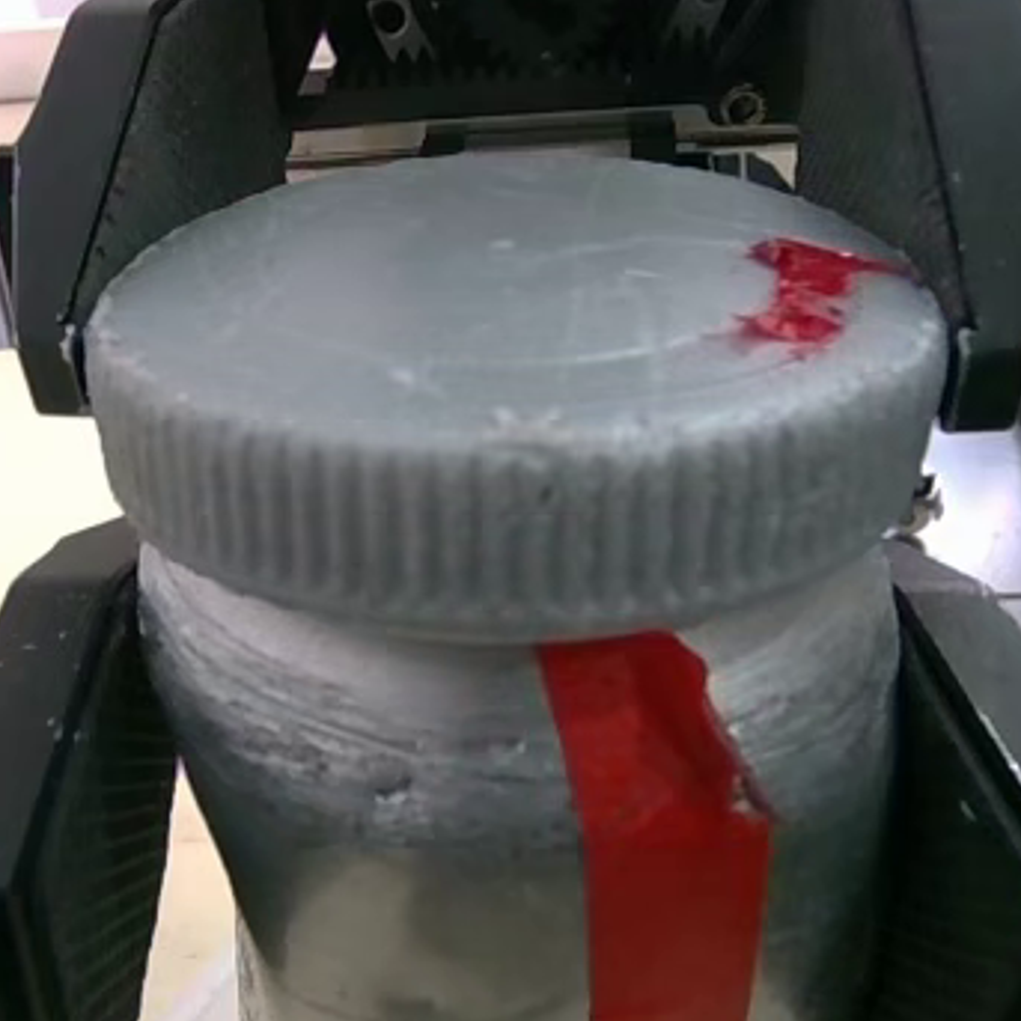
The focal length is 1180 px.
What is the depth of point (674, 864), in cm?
6.1
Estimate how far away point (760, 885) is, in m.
0.064
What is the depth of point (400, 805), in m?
0.063
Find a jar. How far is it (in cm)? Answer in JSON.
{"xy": [525, 945], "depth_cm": 6.4}
